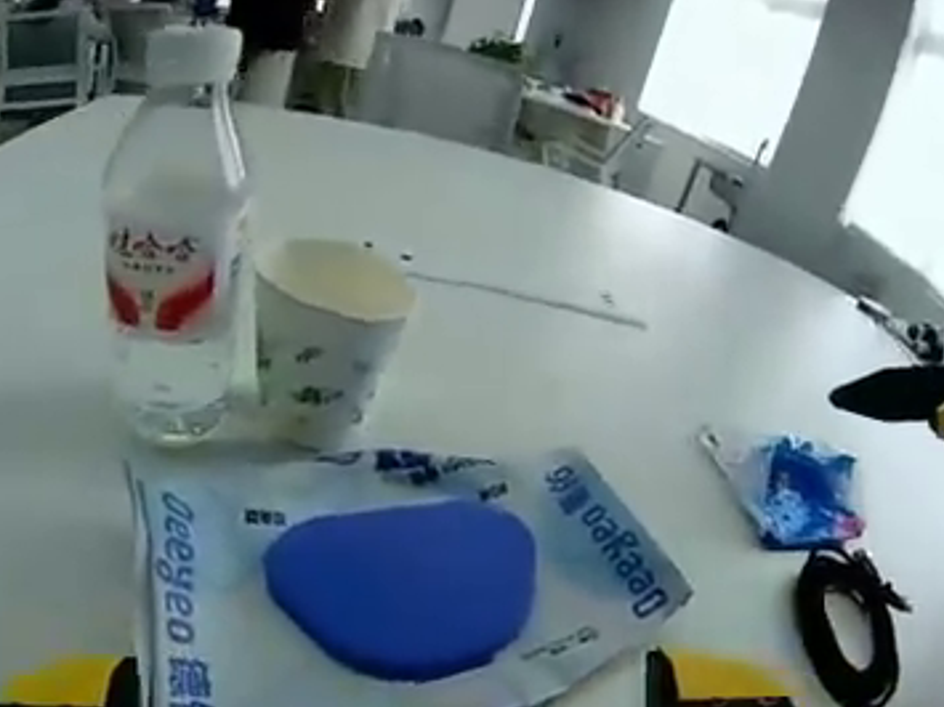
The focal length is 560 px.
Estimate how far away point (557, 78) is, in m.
4.868
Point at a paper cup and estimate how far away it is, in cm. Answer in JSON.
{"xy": [307, 394], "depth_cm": 23.6}
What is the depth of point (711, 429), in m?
0.370
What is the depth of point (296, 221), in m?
0.471
